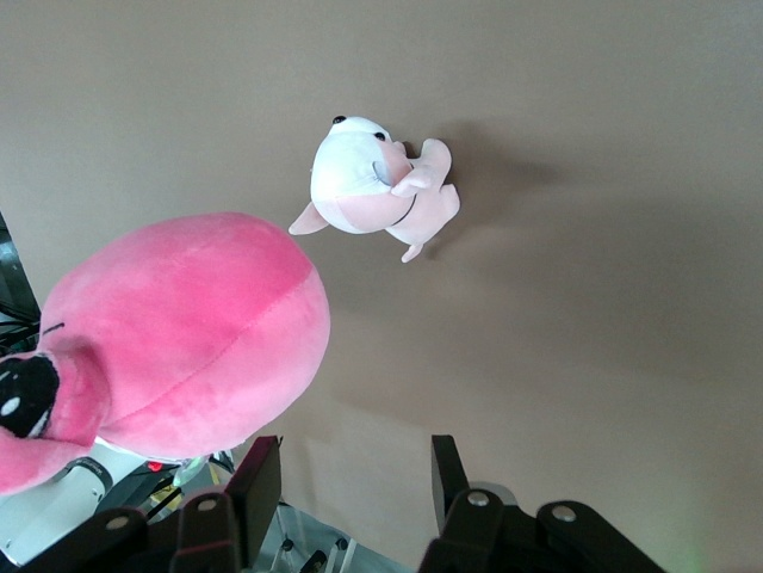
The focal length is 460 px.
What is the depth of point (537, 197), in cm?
50.6
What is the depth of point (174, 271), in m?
0.227
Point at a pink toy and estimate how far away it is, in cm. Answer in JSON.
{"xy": [184, 337], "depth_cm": 21.9}
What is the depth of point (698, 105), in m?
0.404
